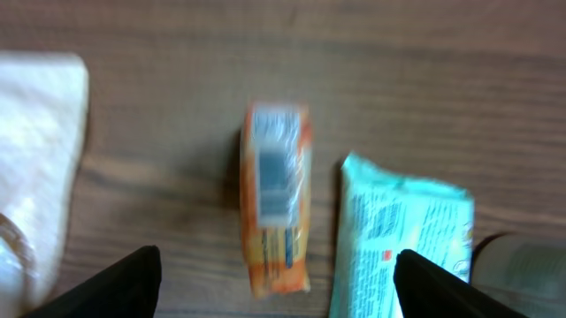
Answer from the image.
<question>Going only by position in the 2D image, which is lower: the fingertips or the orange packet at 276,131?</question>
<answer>the fingertips</answer>
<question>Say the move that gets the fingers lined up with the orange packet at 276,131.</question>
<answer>0.2 cm left / 3.5 cm up</answer>
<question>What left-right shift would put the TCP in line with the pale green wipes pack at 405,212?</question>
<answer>6.4 cm right</answer>
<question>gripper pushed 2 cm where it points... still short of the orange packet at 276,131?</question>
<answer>yes</answer>
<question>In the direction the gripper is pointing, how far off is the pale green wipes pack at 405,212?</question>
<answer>approximately 5.0 cm</answer>
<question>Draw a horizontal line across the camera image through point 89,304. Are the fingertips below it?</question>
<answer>no</answer>
